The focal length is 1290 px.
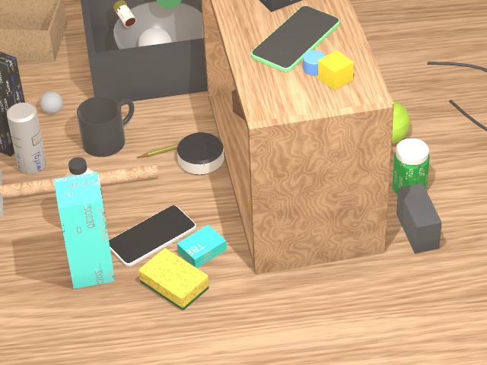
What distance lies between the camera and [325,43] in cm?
209.6

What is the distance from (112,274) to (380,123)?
524 millimetres

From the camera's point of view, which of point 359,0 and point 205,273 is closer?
point 205,273

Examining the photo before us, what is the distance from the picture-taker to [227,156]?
2.373 m

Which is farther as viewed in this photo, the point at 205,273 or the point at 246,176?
the point at 246,176

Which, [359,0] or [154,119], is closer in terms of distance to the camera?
[154,119]

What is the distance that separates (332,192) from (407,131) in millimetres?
351

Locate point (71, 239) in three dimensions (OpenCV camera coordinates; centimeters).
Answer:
(-27.7, 9.3, 209.3)

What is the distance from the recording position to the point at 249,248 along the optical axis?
2.218m

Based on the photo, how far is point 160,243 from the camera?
7.317ft

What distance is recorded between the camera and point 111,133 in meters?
2.374

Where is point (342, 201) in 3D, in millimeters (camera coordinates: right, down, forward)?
(161, 31, 2100)

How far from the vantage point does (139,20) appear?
8.612 feet

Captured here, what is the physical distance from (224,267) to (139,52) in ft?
1.593

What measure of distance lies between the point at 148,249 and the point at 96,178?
19.9cm

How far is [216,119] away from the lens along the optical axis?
2448mm

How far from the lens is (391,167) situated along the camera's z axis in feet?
7.734
